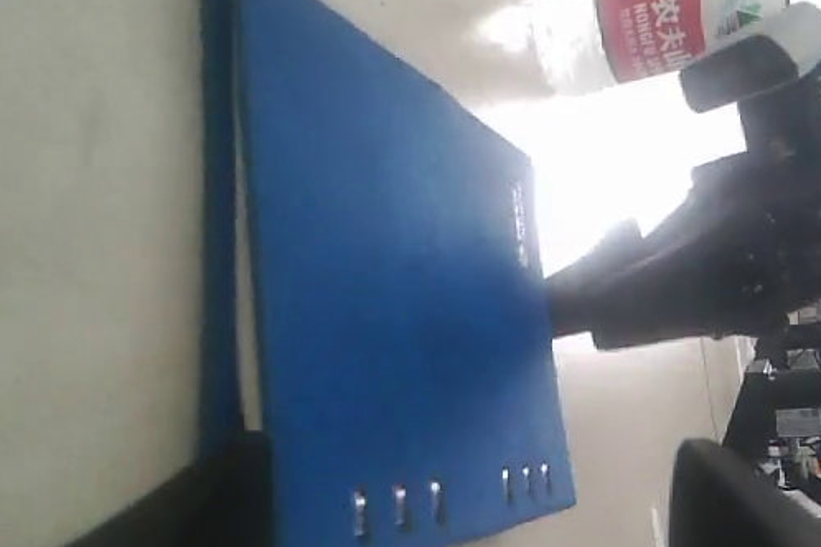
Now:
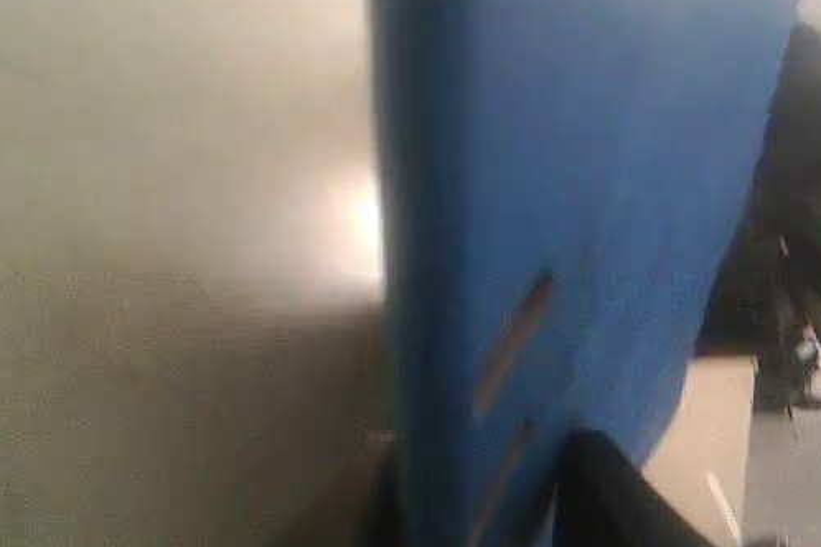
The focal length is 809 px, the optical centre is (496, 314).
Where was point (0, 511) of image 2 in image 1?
[83, 117]
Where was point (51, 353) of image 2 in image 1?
[156, 31]
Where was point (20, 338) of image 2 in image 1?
[136, 5]
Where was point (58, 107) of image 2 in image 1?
out of view
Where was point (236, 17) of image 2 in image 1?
out of view
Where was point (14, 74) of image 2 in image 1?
out of view
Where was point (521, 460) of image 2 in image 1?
on the gripper
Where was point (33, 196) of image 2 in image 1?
out of view
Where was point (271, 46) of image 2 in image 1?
out of view
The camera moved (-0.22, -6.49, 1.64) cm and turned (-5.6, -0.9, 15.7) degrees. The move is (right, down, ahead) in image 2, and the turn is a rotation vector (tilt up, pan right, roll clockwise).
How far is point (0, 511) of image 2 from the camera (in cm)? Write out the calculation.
In image 1: (83, 117)
Lens distortion: small
Without the rotation = (83, 117) rotated by (5.6, 0.9, -15.7) degrees = (41, 155)
Disparity in y = 155 - 511 = -356 px
Pixels from centre = 155 - 314 = -159 px
Depth = (focal length * move down - pixels from centre * move ahead) / disparity = (809 * (-6.49) - (-159) * 1.64) / (-356) = (-5250.41 - (-260.76)) / (-356) = -4989.65 / (-356) = 14.0 cm
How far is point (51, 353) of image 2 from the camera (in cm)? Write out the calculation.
In image 1: (156, 31)
Lens distortion: small
Without the rotation = (156, 31) rotated by (5.6, 0.9, -15.7) degrees = (83, 48)
Disparity in y = 48 - 353 = -305 px
Pixels from centre = 48 - 314 = -266 px
Depth = (focal length * move down - pixels from centre * move ahead) / disparity = (809 * (-6.49) - (-266) * 1.64) / (-305) = (-5250.41 - (-436.24)) / (-305) = -4814.17 / (-305) = 15.8 cm
